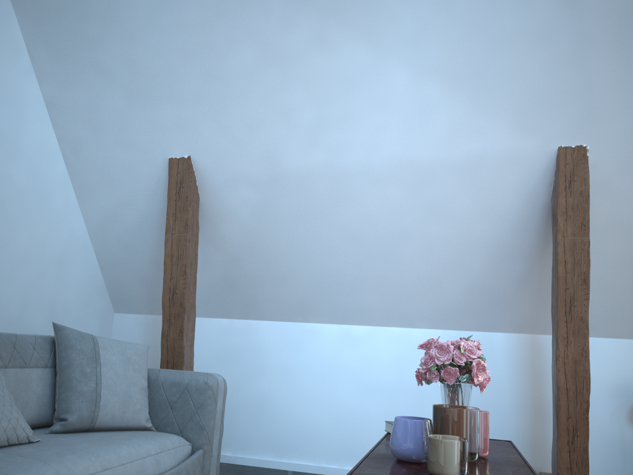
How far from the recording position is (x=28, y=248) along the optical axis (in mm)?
3269

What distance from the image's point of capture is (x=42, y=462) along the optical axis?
181cm

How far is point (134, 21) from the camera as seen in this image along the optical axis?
119 inches

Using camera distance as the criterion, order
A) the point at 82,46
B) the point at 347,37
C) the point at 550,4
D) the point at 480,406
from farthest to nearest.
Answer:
the point at 480,406, the point at 82,46, the point at 347,37, the point at 550,4

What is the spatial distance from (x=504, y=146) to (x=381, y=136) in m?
0.65

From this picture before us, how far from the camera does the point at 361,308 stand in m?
3.59

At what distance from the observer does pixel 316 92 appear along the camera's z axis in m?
2.98

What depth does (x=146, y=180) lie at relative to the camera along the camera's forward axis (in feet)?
11.4

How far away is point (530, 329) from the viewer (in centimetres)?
338

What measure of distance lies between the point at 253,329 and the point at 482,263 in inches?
63.4

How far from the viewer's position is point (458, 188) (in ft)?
10.0

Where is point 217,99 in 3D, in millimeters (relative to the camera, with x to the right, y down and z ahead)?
(-562, -783, 3123)

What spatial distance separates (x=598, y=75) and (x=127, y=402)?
8.90 ft

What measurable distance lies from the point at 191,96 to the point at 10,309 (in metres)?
1.60

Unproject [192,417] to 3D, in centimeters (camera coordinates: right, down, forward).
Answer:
(-62, 89, 272)

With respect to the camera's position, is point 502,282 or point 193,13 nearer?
point 193,13

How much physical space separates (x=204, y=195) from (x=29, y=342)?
136 centimetres

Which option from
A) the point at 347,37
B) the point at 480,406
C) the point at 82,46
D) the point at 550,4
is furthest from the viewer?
the point at 480,406

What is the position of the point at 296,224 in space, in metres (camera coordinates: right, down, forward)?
(-0.12, -0.08, 3.39)

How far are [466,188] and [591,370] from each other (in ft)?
4.45

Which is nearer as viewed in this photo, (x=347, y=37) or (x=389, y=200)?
(x=347, y=37)

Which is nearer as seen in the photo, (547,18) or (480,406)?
(547,18)

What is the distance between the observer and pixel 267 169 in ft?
10.7
